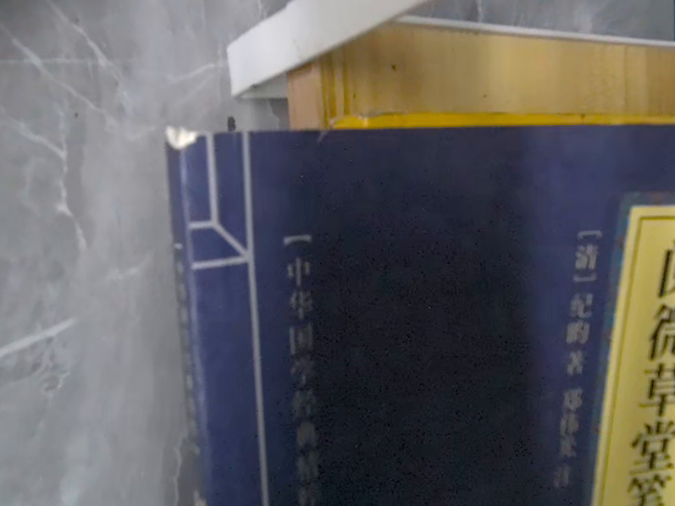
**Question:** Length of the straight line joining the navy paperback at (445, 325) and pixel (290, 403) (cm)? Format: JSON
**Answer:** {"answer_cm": 2.9}

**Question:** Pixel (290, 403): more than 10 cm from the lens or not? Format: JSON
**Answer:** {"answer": false}

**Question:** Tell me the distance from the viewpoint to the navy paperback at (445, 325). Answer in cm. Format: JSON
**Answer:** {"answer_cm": 9.7}

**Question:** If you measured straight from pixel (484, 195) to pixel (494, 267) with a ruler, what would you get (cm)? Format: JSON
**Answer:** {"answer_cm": 1.2}

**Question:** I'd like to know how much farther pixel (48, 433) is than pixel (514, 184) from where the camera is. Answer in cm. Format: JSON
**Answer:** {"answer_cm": 3.1}

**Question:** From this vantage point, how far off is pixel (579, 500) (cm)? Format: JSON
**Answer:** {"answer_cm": 12.0}

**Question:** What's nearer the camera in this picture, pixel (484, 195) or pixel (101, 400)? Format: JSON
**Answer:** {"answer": "pixel (484, 195)"}

